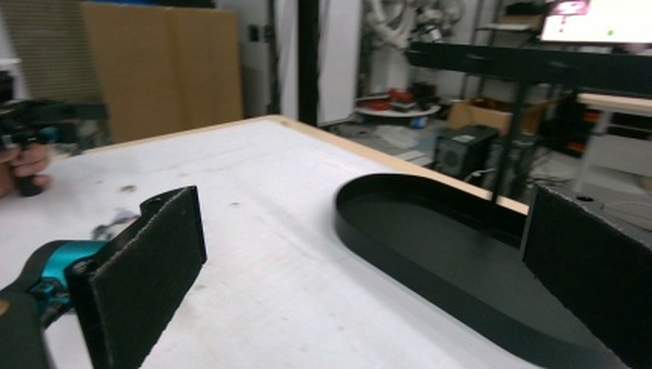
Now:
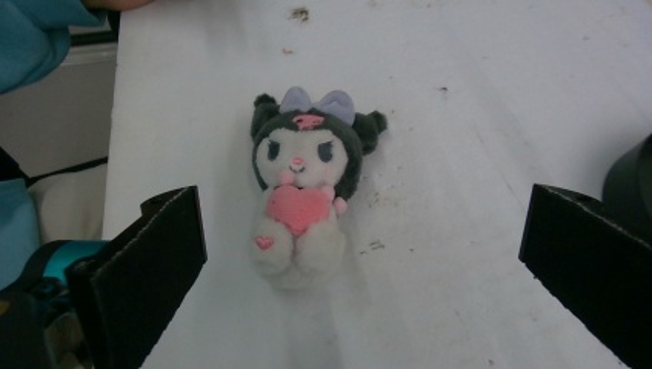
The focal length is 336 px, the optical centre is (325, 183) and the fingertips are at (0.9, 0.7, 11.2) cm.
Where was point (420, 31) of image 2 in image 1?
[216, 181]
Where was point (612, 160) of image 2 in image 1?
[332, 210]
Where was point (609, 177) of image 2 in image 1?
[333, 217]
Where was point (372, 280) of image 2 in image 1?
[199, 305]
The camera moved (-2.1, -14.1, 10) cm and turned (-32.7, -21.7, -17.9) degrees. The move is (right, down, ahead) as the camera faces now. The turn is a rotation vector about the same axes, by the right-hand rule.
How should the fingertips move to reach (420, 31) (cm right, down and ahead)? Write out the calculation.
Match in image 1: (216, 181)
Lens distortion: small
Corrected for the turn = (216, 181) rotated by (32.7, 21.7, 17.9) degrees = (381, -49)
Parallax in y = -49 - 31 = -80 px
Pixels from centre = -49 - 183 = -232 px
Depth = (focal length * move down - pixels from centre * move ahead) / parallax = (336 * (-14.1) - (-232) * 10) / (-80) = (-4737.6 - (-2320)) / (-80) = -2417.6 / (-80) = 30.2 cm
Right of the camera: about 8.6 cm
Down from the camera: about -13.8 cm
Offset = (right, down, depth) - fingertips = (8.6, -13.8, 30.2) - (0.9, 0.7, 11.2) = (7.7, -14.5, 19.0) cm
Between the fingers? no
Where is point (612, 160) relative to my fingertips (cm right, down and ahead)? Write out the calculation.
Match in image 1: (332, 210)
Lens distortion: small
Corrected for the turn = (332, 210) rotated by (32.7, 21.7, 17.9) degrees = (503, 23)
Parallax in y = 23 - 160 = -137 px
Pixels from centre = 23 - 183 = -160 px
Depth = (focal length * move down - pixels from centre * move ahead) / parallax = (336 * (-14.1) - (-160) * 10) / (-137) = (-4737.6 - (-1600)) / (-137) = -3137.6 / (-137) = 22.9 cm
Right of the camera: about 19.8 cm
Down from the camera: about -1.6 cm
Offset = (right, down, depth) - fingertips = (19.8, -1.6, 22.9) - (0.9, 0.7, 11.2) = (18.9, -2.3, 11.7) cm
Between the fingers? no
